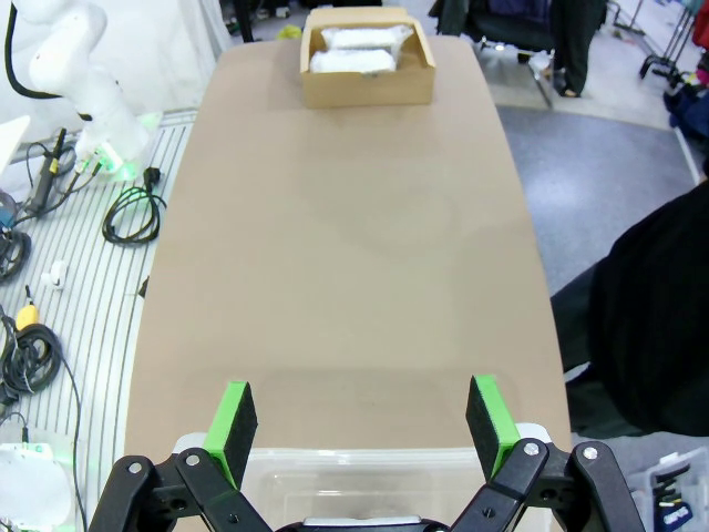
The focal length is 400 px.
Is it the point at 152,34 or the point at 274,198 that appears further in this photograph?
the point at 152,34

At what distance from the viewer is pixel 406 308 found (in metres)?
0.540

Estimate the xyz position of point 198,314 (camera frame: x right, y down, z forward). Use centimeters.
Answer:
(-22.0, 5.6, 54.4)

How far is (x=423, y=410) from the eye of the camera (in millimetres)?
477

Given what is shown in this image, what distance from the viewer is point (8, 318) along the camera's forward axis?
2.194 ft

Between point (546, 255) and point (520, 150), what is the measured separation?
0.612m

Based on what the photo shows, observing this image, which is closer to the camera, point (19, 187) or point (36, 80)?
point (36, 80)

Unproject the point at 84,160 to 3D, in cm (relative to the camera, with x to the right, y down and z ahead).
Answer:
(-65.6, -27.8, 80.3)

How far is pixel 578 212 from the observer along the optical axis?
1.696 m

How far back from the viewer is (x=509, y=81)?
2.139 meters

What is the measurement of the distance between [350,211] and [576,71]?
7.407 feet

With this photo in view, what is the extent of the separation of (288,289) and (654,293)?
528 millimetres

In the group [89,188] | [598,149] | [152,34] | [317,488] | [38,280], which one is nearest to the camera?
[317,488]

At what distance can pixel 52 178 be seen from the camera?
82.3 centimetres

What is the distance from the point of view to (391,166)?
0.654 metres

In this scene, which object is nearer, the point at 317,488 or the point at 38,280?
the point at 317,488

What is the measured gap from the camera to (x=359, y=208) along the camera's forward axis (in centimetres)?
61.6

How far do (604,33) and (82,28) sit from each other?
384.2cm

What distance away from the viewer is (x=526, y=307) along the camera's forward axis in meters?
0.533

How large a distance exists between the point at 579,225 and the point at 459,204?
4.507ft

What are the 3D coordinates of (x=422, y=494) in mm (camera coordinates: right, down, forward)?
(81, 263, 430)

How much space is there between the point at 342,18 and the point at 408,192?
1.491 ft

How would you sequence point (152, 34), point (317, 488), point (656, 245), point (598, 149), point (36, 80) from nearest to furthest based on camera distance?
point (317, 488), point (656, 245), point (36, 80), point (152, 34), point (598, 149)
